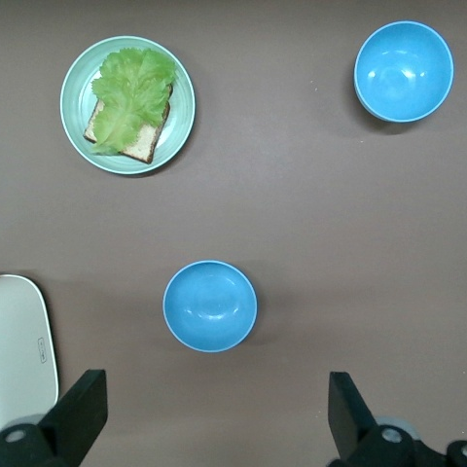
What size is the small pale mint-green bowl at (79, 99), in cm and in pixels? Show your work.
Actual size ~ 20.1 cm
Edges: (127, 36), (127, 174)
Apparent size = 174 - 36 = 138 px
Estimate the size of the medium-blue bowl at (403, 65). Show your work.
Actual size ~ 13.3 cm
Edges: (404, 21), (404, 122)
Apparent size = 122 - 21 = 101 px
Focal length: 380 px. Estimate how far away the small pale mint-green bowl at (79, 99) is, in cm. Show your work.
Depth = focal length * actual size / apparent size = 380 * 20.1 / 138 = 55.3 cm
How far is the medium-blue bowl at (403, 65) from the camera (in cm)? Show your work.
Depth = focal length * actual size / apparent size = 380 * 13.3 / 101 = 50.0 cm
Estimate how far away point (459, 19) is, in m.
0.549
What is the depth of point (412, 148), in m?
0.566
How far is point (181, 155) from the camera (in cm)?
57.5
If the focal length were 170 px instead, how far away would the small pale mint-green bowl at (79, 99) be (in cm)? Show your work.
Depth = focal length * actual size / apparent size = 170 * 20.1 / 138 = 24.8 cm
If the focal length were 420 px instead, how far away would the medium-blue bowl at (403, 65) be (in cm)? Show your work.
Depth = focal length * actual size / apparent size = 420 * 13.3 / 101 = 55.3 cm
